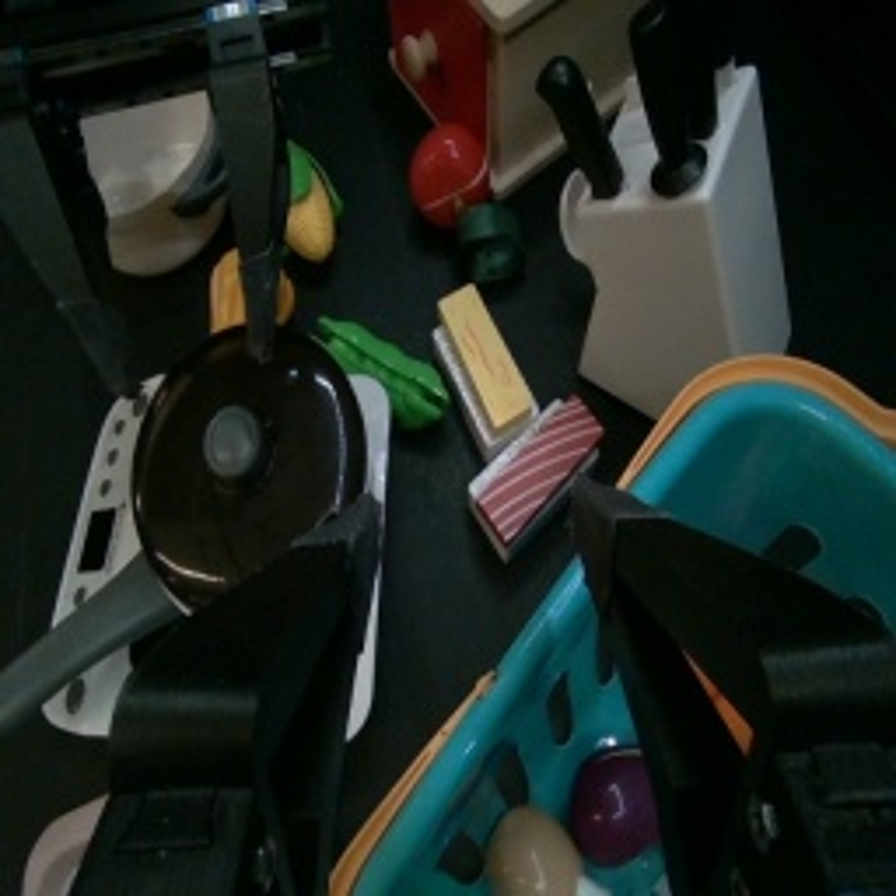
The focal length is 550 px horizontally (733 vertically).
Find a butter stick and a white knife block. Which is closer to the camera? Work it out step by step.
Butter stick: pixel (477, 344), depth ≈ 34.9 cm
White knife block: pixel (691, 281), depth ≈ 26.7 cm
Depths: 26.7 < 34.9
Answer: white knife block
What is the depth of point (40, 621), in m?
0.330
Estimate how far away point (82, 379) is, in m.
0.397
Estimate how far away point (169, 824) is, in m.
0.067
